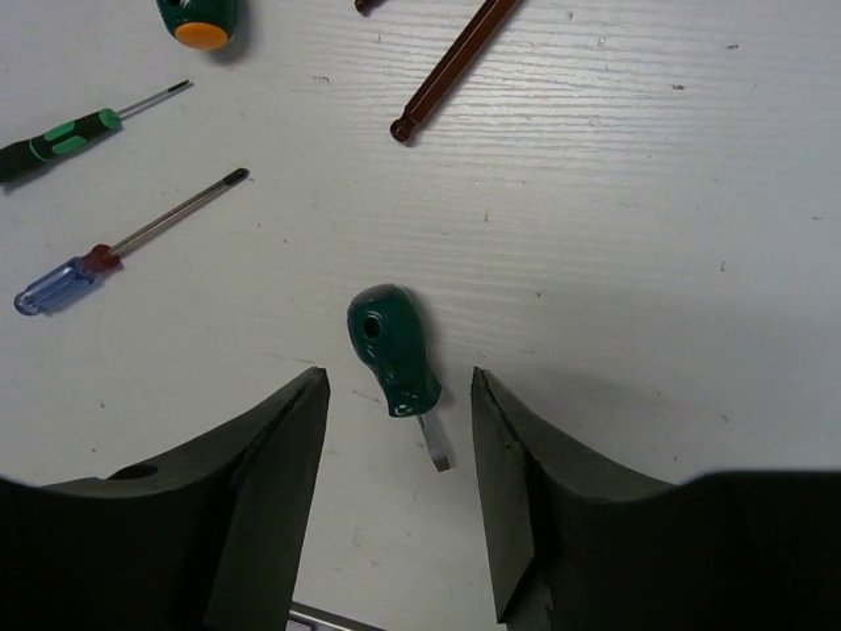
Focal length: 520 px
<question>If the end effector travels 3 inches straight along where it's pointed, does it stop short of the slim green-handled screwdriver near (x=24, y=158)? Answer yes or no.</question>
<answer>Yes</answer>
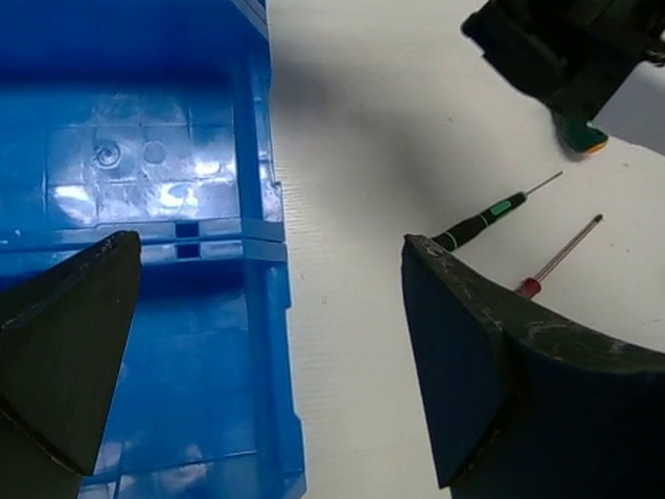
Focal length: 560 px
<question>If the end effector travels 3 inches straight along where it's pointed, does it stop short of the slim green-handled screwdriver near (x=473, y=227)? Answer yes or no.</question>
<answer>Yes</answer>
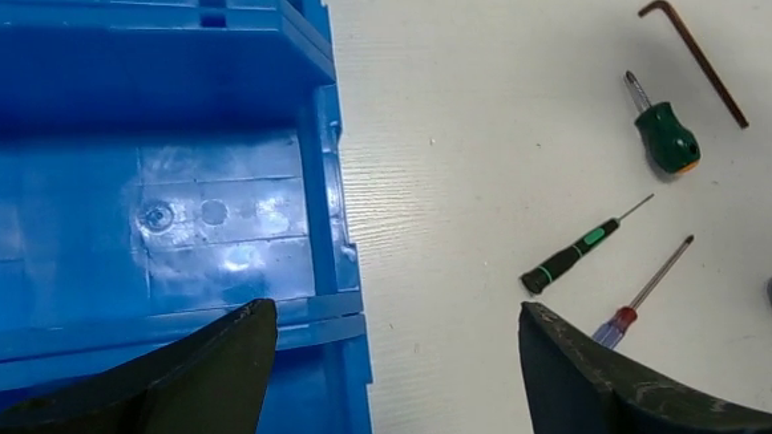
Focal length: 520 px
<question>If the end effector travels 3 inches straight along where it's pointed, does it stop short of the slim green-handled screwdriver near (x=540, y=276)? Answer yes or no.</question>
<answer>Yes</answer>
